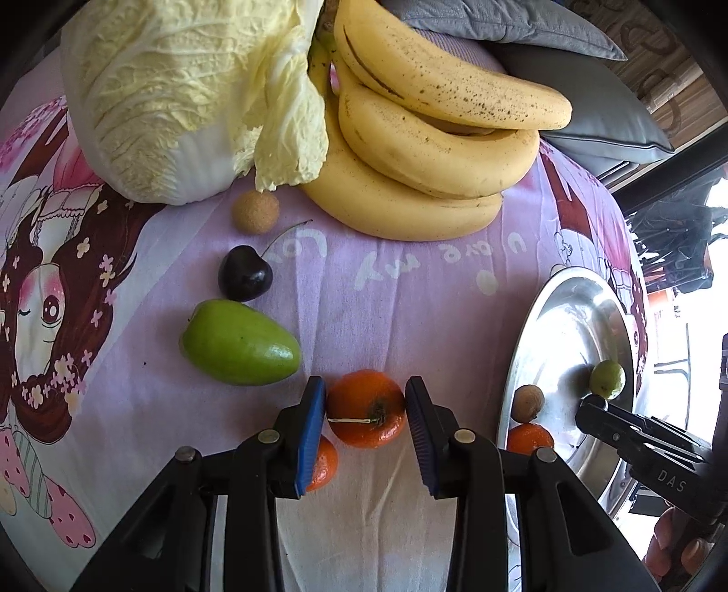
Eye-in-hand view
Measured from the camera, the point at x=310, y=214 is 15.9 cm away.
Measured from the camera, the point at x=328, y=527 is 12.6 cm away.
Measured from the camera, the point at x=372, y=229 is 15.7 cm away.
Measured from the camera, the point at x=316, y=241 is 15.6 cm away.
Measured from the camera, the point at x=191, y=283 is 13.5 cm away.
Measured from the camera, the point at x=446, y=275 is 17.7 cm away.
